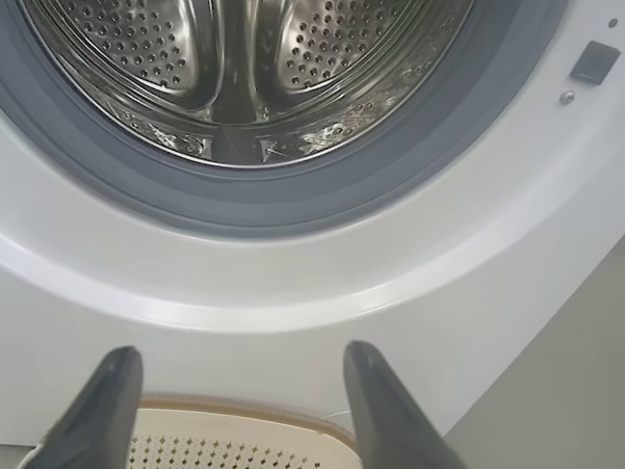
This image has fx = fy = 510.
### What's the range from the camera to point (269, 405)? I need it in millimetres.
~456 mm.

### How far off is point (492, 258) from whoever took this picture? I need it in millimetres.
~384 mm.

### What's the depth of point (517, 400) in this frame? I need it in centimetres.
~74.7 cm.

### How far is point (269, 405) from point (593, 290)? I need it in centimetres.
~85.6 cm.

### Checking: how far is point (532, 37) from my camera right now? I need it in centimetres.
~30.2 cm.

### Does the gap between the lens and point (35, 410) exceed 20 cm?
Yes.

